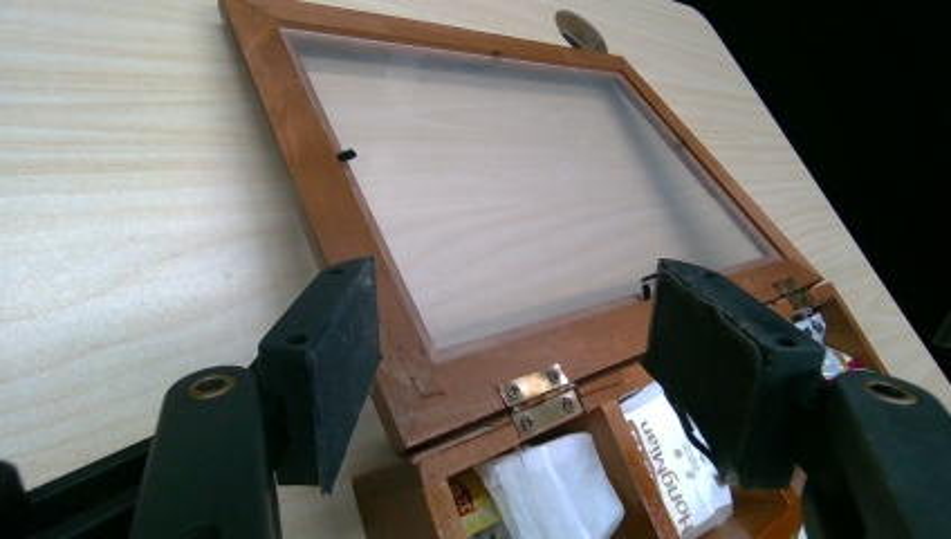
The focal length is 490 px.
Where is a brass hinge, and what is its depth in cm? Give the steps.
Position in the image: (539, 396)
Endpoints: (530, 373), (552, 425)
Size in the image = sqrt((552 - 530)^2 + (425 - 373)^2) = 56 px
Real size: about 1.5 cm
Depth = focal length * real size / size in the image = 490 * 1.5 / 56 = 13.1 cm
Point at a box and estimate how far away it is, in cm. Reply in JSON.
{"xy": [496, 162], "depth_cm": 24.8}
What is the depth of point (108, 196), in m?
0.15
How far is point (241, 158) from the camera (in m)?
0.18
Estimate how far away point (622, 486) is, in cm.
14.2
